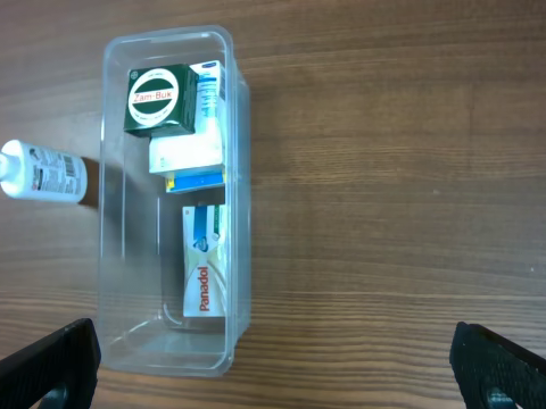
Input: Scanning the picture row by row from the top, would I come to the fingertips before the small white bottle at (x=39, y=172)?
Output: No.
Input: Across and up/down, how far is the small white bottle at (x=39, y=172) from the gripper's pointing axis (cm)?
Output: 26.2 centimeters to the left, 6.0 centimeters down.
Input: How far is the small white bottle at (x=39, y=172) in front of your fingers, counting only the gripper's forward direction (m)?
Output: Around 0.293 meters.
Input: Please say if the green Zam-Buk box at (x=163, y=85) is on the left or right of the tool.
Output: Left.
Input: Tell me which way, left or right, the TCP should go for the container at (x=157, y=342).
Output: Left.
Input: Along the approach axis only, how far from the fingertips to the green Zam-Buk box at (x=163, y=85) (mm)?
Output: Around 286 millimeters.
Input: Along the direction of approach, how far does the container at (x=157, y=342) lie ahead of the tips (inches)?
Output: Around 8.6 inches.
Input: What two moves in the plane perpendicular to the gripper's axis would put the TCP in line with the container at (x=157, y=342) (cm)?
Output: 13.5 centimeters to the left, 22.4 centimeters down.
